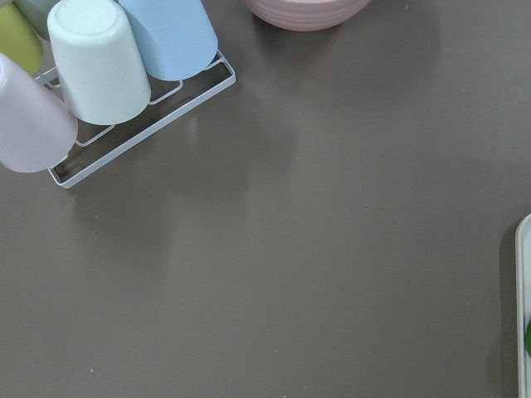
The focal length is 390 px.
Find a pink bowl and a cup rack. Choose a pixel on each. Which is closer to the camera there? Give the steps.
Pink bowl: pixel (303, 16), depth ≈ 38.1 cm
Cup rack: pixel (174, 99), depth ≈ 43.9 cm
Comparison: 38.1 < 43.9
Answer: pink bowl
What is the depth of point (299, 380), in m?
0.37
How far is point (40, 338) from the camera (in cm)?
38.2
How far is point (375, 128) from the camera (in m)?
0.43
